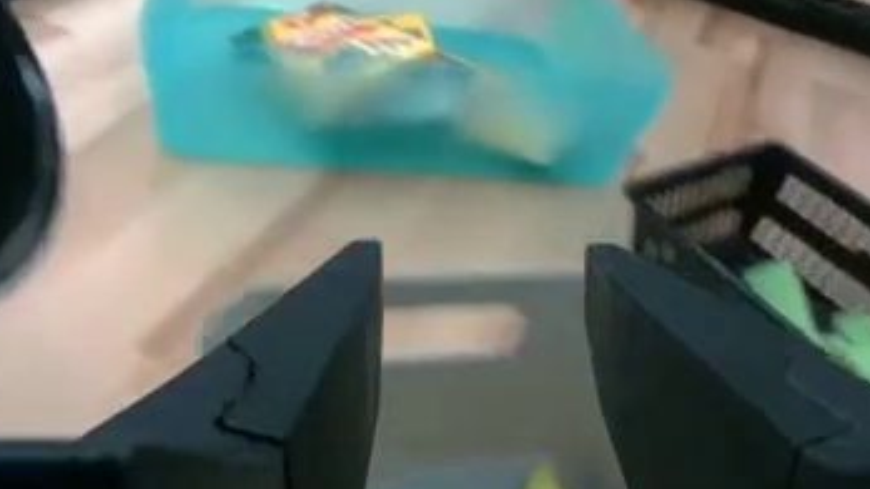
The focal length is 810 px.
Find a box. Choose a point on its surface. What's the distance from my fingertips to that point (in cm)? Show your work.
Where the fingertips would meet: pixel (486, 274), depth ≈ 11.0 cm
Box: pixel (535, 109), depth ≈ 38.7 cm
Forward = object depth - fingertip depth = 38.7 - 11.0 = 27.7 cm
Right of the fingertips ≈ 4.9 cm
Down from the fingertips ≈ -3.0 cm
Straight-line distance = √(forward² + right² + down²) = √(27.7² + 4.9² + (-3.0)²) = 28.3 cm
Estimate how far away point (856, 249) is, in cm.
35.6
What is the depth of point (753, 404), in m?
0.06
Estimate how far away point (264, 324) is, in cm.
7.9
